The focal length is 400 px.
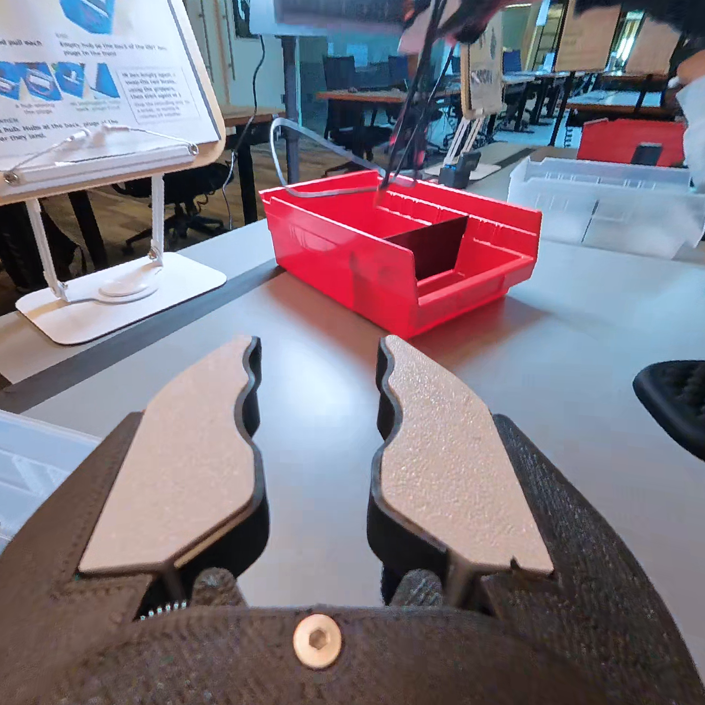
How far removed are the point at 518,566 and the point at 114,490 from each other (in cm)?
7.0

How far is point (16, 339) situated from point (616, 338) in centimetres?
65.5

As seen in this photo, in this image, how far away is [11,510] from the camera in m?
0.221

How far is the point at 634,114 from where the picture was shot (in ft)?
7.464

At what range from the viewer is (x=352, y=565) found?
235 mm

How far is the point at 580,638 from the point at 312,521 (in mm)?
223

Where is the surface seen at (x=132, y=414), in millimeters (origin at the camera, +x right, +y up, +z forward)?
(-51, -15, 87)

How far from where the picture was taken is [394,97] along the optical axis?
3055mm

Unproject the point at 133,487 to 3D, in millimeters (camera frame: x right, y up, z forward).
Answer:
(-41, -25, 70)

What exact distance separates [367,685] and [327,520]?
227 mm

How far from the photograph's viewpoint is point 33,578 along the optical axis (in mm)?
55

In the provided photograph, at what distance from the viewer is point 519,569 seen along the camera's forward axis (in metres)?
0.063

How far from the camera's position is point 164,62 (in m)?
0.447

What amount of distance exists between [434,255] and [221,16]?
231.51 inches

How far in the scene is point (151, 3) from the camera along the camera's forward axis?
436mm

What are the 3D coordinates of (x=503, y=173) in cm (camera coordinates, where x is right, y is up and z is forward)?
(42.7, 51.5, 123.1)

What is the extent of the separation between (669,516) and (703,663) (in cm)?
9.0

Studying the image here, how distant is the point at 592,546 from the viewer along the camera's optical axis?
68mm

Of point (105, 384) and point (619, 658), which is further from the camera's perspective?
point (105, 384)
